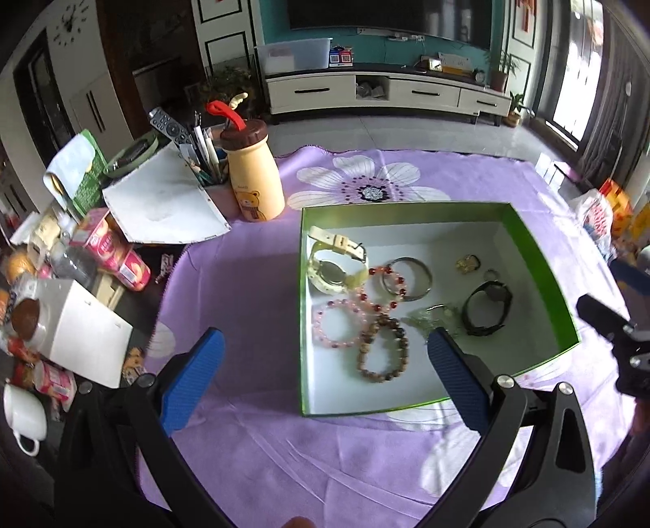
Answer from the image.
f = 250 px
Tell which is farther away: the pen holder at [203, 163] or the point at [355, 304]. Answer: The pen holder at [203, 163]
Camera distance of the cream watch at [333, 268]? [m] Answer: 0.276 metres
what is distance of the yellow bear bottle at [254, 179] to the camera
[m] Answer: 0.306 metres
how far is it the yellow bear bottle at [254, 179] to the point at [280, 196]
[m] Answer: 0.057 metres
